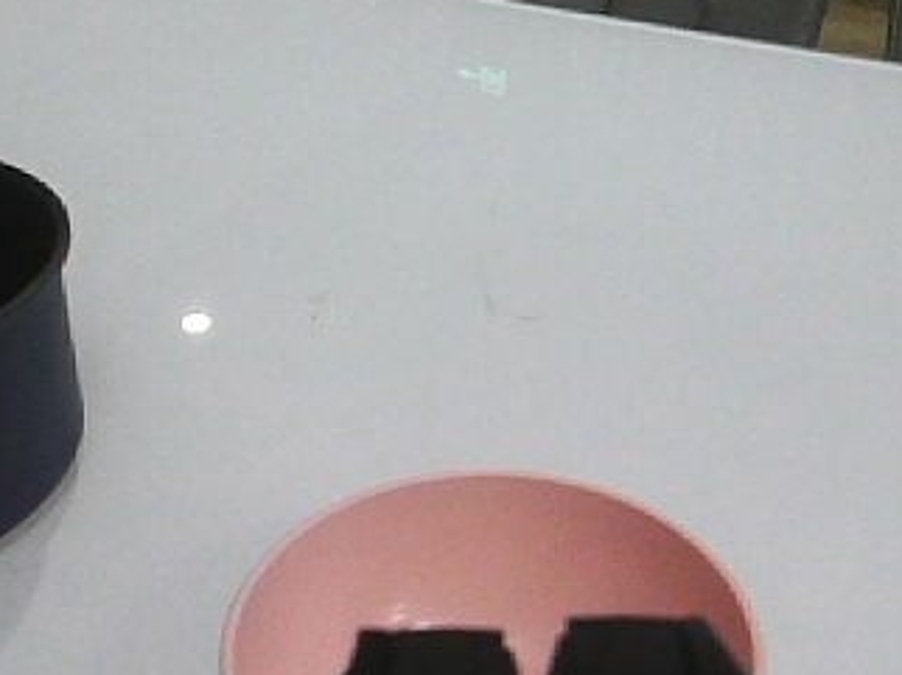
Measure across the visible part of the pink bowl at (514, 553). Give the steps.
Physical span: about 13.3 cm
Opposite edges: (222, 665), (700, 547)
Apparent span = sqrt((700 - 222)^2 + (665 - 547)^2) = 492 px
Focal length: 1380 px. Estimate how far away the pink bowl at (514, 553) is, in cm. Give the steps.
Depth = focal length * physical span / apparent span = 1380 * 13.3 / 492 = 37.3 cm
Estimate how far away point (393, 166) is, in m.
0.72
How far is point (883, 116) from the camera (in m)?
0.80
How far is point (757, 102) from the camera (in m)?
0.81
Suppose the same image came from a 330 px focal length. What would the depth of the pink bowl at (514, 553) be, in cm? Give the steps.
Depth = focal length * physical span / apparent span = 330 * 13.3 / 492 = 8.9 cm
